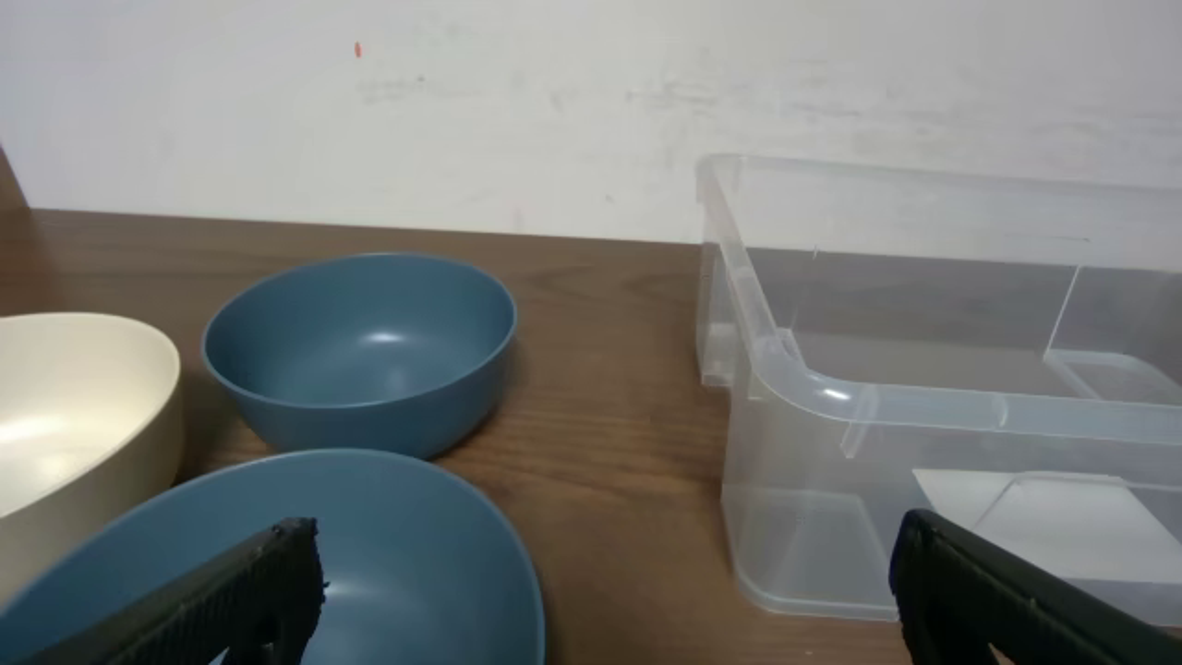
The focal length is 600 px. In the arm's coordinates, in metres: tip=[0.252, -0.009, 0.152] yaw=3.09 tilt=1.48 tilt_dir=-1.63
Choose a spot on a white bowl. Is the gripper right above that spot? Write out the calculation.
White bowl: at (93, 435)
Going straight down, the gripper lands: below the image
Gap right in the image: about -0.268 m
Gap up in the image: about 0.189 m
Image right, in the arm's axes = (cos(yaw), sin(yaw)) = (cos(3.09), sin(3.09)) = (-0.999, 0.052)
Image up, in the arm's axes = (-sin(yaw), cos(yaw)) = (-0.052, -0.999)
Move = gap right * image right + gap up * image up = -0.268 * (-0.999, 0.052) + 0.189 * (-0.052, -0.999) = (0.258, -0.203) m
Goal = tip + move = (0.252, -0.009) + (0.258, -0.203) = (0.510, -0.212) m
Length of the move = sqrt(0.258^2 + (-0.203)^2) = 0.328 m
Lined up (within 0.02 m)? 0.328 >= 0.02, so no
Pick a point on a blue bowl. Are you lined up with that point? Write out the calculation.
Blue bowl: at (355, 350)
Going straight down, the gripper lands: below the image
Gap right in the image: about -0.147 m
Gap up in the image: about 0.272 m
Image right, in the arm's axes = (cos(yaw), sin(yaw)) = (cos(3.09), sin(3.09)) = (-0.999, 0.052)
Image up, in the arm's axes = (-sin(yaw), cos(yaw)) = (-0.052, -0.999)
Move = gap right * image right + gap up * image up = -0.147 * (-0.999, 0.052) + 0.272 * (-0.052, -0.999) = (0.133, -0.279) m
Goal = tip + move = (0.252, -0.009) + (0.133, -0.279) = (0.385, -0.288) m
Length of the move = sqrt(0.133^2 + (-0.279)^2) = 0.309 m
Lined up (within 0.02 m)? 0.309 >= 0.02, so no
